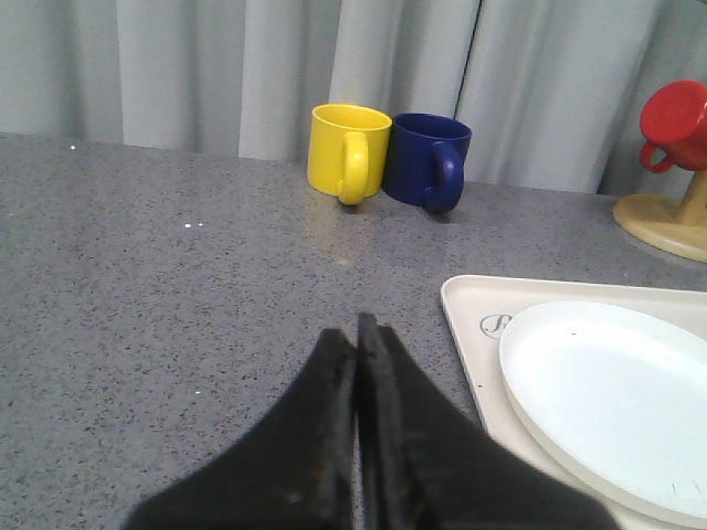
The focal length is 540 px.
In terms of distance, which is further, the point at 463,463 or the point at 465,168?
the point at 465,168

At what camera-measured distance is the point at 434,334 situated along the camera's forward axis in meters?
0.405

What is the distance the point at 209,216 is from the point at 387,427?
1.512 ft

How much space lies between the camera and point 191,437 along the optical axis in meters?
0.298

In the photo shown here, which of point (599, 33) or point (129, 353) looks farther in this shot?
point (599, 33)

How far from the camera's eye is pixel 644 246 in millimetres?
582

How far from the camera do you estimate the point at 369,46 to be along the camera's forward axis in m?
0.602

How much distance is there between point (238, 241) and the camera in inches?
19.17

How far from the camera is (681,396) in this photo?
1.234 ft

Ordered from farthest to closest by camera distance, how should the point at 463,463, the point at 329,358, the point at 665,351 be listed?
the point at 665,351 > the point at 329,358 > the point at 463,463

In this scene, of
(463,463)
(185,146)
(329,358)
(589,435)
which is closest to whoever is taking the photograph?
(463,463)

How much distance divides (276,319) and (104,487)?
6.18 inches

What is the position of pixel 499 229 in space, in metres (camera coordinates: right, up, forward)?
(0.155, 0.012, 0.579)

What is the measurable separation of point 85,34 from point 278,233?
340 mm

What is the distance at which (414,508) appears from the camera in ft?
0.210

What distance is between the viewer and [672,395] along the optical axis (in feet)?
1.231

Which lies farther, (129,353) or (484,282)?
(484,282)

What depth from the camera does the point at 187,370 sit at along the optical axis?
34.1 cm

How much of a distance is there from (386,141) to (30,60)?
40.8cm

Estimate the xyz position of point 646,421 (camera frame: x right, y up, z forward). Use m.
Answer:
(0.188, -0.116, 0.351)

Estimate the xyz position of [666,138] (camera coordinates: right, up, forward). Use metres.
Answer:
(0.300, 0.098, 0.525)

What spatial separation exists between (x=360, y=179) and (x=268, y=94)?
172 millimetres

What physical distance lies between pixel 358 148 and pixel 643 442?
0.349 meters
